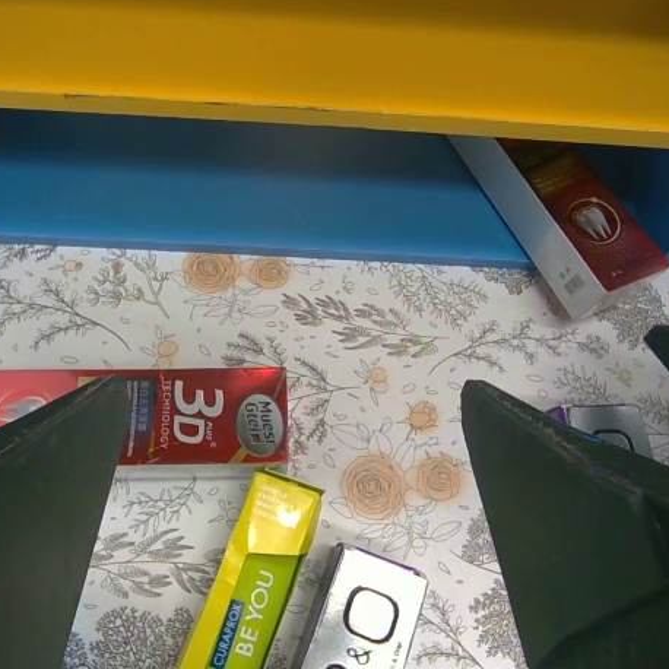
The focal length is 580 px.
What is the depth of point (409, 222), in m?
0.414
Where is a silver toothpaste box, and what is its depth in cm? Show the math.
Pixel: (362, 617)
Endpoints: (313, 604), (412, 637)
Size in pixels = sqrt((412 - 313)^2 + (637 - 604)^2) = 104 px
True size: about 5.0 cm
Distance from the camera = focal length * true size / size in pixels = 580 * 5.0 / 104 = 27.9 cm
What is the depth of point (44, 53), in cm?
28.3
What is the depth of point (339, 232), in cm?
40.8
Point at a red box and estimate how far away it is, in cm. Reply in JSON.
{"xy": [190, 414], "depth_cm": 31.8}
